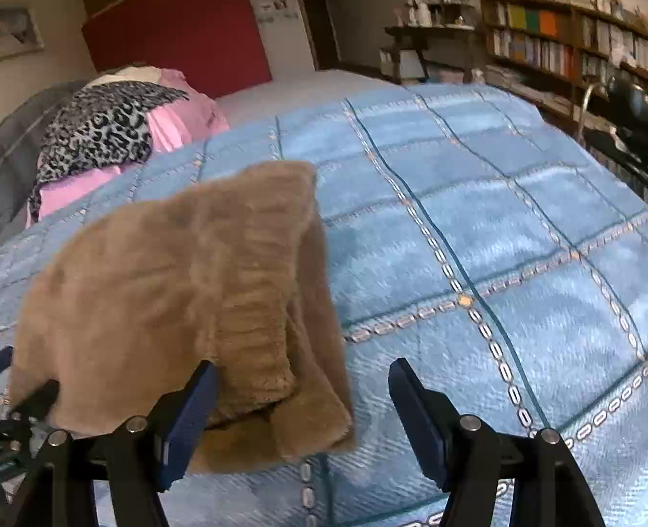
**how far away is pixel (408, 303) from the camera in this shot
(in cm)**
20.8 cm.

**Would you say pixel (230, 77) is behind pixel (246, 298), depth-wise, from the camera's view? Yes or no?**
Yes.

**which is deeper pixel (137, 185) or pixel (92, 87)**
Pixel (92, 87).

**which one closer to camera, pixel (285, 62) or pixel (507, 73)?**
Pixel (507, 73).

**Please estimate how far pixel (408, 303) lies from pixel (507, 73). (in cm)**
233.3 cm.

